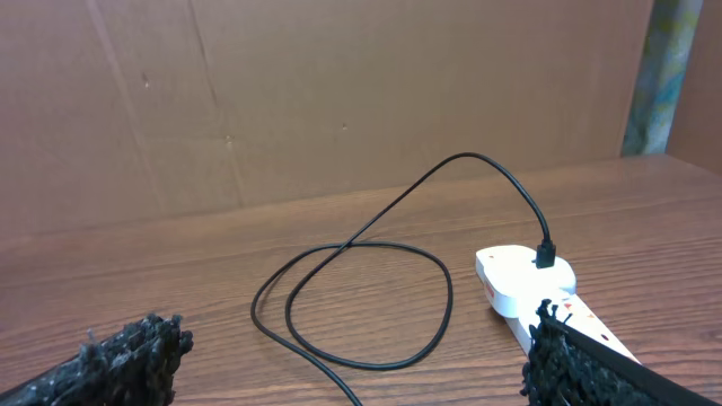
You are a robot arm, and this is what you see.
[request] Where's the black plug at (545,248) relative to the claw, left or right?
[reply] Right.
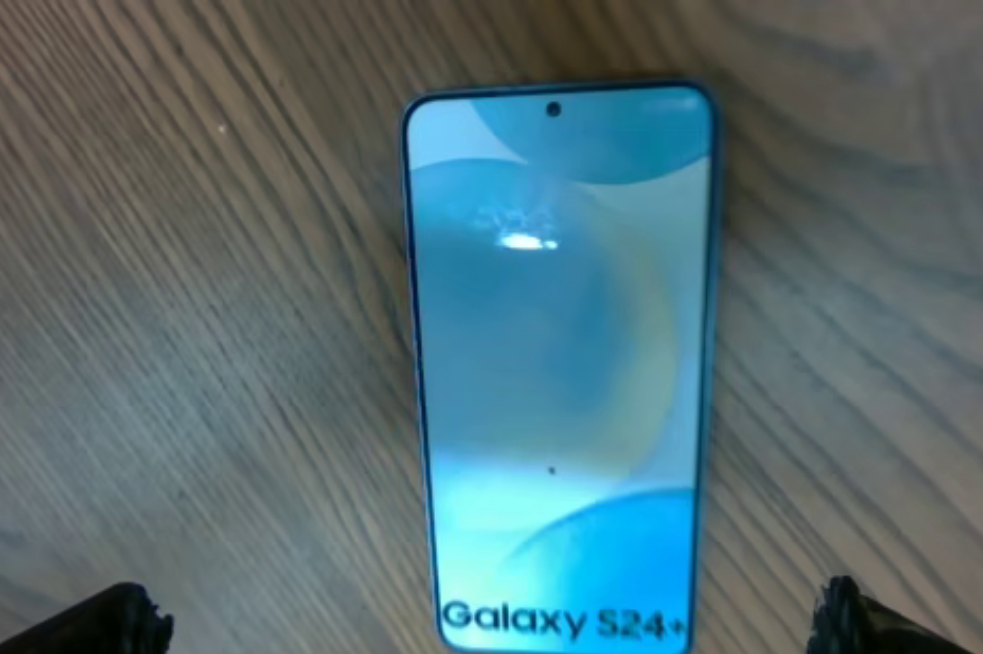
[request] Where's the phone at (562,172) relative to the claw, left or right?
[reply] Right.
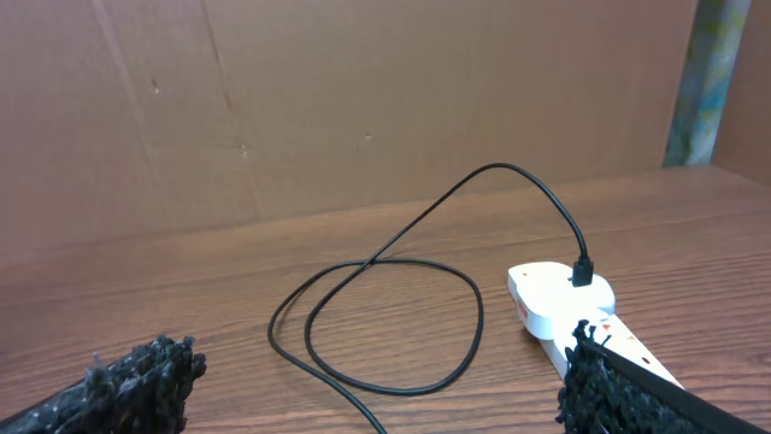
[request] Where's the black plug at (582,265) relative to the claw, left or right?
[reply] Right.
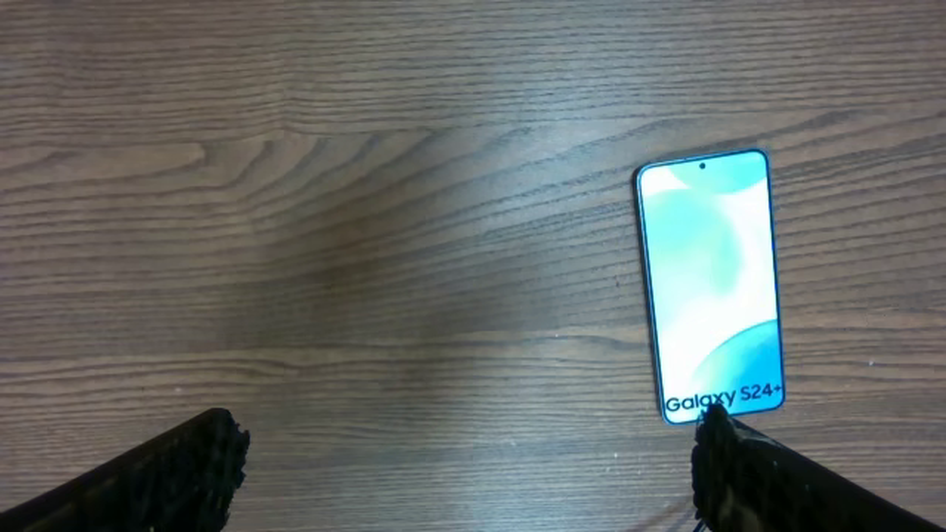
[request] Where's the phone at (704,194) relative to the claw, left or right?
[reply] Right.
